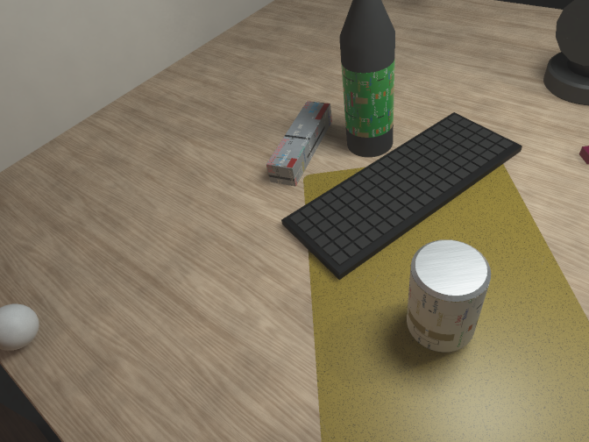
Estimate the depth separation of the keyboard at pixel (397, 192) relative to the ball at pixel (11, 327). In centimeters, please. Reply in plain English.
Relative to the ball at pixel (11, 327), the keyboard at pixel (397, 192) is further back by 10.1cm.
distance camera the can at pixel (446, 294)
In centimeters, please. Reply in plain English.
The distance between the lens and the can at pixel (446, 294) is 41.1cm.
How far back from the lens is the spot at (445, 112) (centimeters)? Reply in plain English.
The estimated depth of the spot at (445, 112) from the camera is 77.4cm.
How far back from the lens is the spot at (452, 86) (centimeters)? Reply in plain English.
From where the picture was taken, the spot at (452, 86) is about 82.4cm away.
What's the camera depth reading for the spot at (524, 97) (centimeters)? Reply in plain English.
In camera coordinates, the spot at (524, 97) has a depth of 77.0cm.
For this image, determine the depth of the spot at (457, 345). In centimeters, please. Reply in plain English.
The spot at (457, 345) sits 47.2cm from the camera.
